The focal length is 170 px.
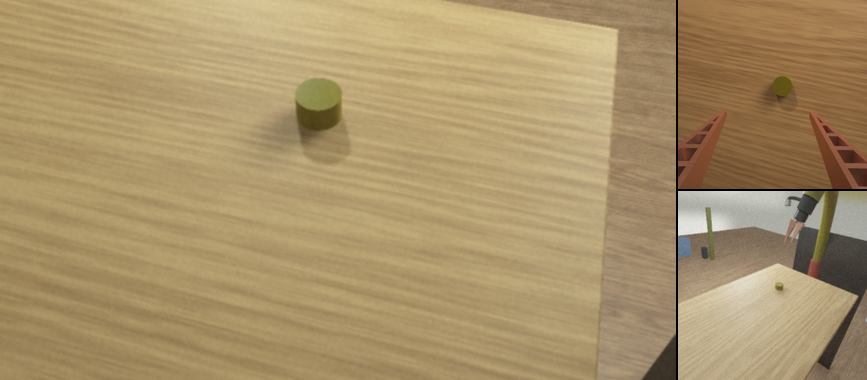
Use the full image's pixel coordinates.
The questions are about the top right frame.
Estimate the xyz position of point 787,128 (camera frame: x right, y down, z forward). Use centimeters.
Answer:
(3.5, 8.1, 39.6)

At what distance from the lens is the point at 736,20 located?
0.381 metres

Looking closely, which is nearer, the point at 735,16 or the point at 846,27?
the point at 846,27

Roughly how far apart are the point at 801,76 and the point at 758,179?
28.3cm

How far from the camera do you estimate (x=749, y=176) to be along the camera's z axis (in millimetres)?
430

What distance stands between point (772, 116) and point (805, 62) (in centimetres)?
14.7

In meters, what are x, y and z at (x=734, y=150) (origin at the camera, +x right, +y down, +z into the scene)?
(-0.098, 0.147, 0.428)

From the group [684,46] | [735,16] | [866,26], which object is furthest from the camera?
[684,46]

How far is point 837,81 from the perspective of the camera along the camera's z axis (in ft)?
1.189

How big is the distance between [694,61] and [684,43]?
5.3 cm

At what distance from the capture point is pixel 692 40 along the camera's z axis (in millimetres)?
406

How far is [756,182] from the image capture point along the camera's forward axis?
429mm

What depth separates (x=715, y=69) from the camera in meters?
0.406

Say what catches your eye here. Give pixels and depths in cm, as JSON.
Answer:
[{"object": "cylinder", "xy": [782, 85], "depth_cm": 35.8}]

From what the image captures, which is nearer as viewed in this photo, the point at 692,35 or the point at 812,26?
the point at 812,26

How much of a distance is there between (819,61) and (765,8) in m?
0.166

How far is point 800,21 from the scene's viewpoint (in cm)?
35.8

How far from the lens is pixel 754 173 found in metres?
0.427
